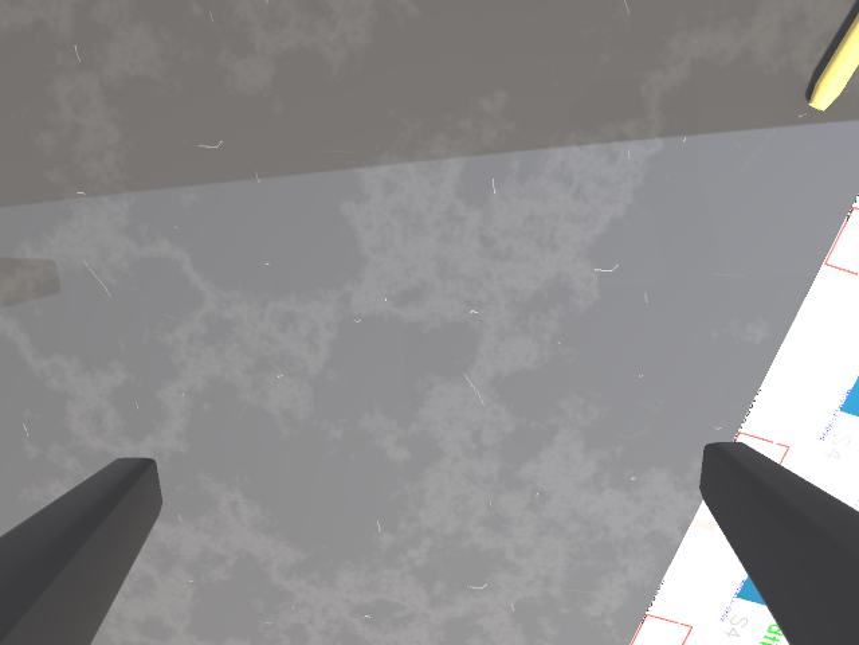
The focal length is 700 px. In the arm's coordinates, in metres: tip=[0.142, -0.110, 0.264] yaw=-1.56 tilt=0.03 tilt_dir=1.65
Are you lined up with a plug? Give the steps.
Plug: pixel (838, 69)
Spot straight below the gripper: (437, 230)
Gap right in the picture ≈ 0.140 m
Gap up in the picture ≈ 0.054 m
Picture right, in the arm's axes = (cos(yaw), sin(yaw)) = (cos(-1.56), sin(-1.56)) = (0.011, -1.000)
Picture up, in the arm's axes = (-sin(yaw), cos(yaw)) = (1.000, 0.011)
Move = gap right · picture right + gap up · picture up = 0.140 · (0.011, -1.000) + 0.054 · (1.000, 0.011) = (0.056, -0.139) m
Target = tip + move = (0.142, -0.110) + (0.056, -0.139) = (0.198, -0.249) m
Length of the move = √(0.056² + (-0.139)²) = 0.150 m
Lined up (within 0.02 m)? 0.150 ≥ 0.02, so no
